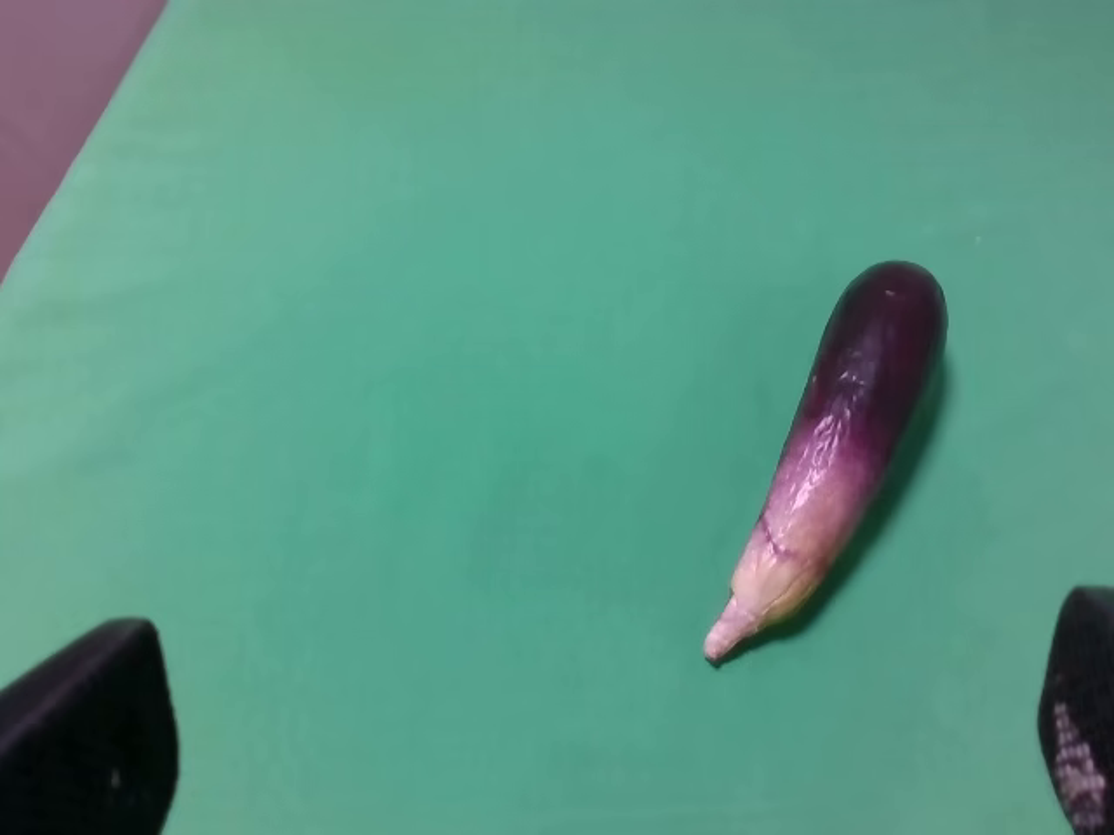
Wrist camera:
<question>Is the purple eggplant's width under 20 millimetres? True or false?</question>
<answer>false</answer>
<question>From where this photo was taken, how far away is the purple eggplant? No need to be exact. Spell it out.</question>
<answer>three hundred fifty-seven millimetres</answer>
